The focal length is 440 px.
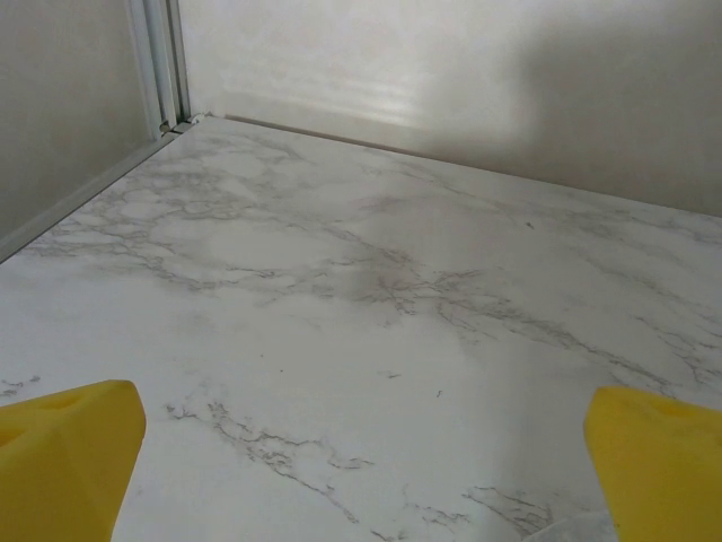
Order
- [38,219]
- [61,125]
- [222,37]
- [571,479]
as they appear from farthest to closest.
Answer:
[222,37]
[61,125]
[38,219]
[571,479]

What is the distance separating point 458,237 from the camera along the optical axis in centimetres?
34.3

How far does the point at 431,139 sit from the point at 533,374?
30.4 cm

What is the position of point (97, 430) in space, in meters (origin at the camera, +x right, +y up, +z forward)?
(-0.048, -0.030, 0.081)

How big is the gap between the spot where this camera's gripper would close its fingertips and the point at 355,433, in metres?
0.120

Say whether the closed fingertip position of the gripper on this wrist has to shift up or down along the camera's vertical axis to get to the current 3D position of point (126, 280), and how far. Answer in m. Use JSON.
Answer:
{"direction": "up", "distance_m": 0.023}

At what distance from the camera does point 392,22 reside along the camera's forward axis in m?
0.416

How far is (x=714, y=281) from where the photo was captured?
0.337 metres

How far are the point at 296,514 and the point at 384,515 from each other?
36 millimetres

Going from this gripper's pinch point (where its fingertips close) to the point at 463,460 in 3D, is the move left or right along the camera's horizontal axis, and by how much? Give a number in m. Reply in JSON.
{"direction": "right", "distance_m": 0.047}

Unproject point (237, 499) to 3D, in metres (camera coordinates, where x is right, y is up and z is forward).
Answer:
(-0.049, -0.093, 0.177)

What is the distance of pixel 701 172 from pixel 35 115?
0.612m

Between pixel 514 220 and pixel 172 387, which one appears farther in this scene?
pixel 514 220

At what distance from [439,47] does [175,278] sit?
12.81 inches

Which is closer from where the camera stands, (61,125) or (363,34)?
(61,125)

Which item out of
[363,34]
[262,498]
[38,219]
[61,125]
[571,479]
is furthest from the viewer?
[363,34]

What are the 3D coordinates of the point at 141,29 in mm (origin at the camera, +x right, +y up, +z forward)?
(-220, 241, 441)

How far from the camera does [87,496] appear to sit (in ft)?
0.256

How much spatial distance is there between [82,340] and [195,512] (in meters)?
0.113

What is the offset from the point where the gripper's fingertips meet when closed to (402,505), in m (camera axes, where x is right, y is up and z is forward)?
(0.017, -0.069, 0.087)

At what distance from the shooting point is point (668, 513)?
0.070 metres

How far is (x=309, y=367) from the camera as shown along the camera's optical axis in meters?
0.231

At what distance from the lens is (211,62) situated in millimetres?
479

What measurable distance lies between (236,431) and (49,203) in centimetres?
30.0

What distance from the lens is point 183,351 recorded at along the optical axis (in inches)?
9.04

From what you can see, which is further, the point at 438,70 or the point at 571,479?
the point at 438,70

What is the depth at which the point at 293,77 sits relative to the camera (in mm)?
468
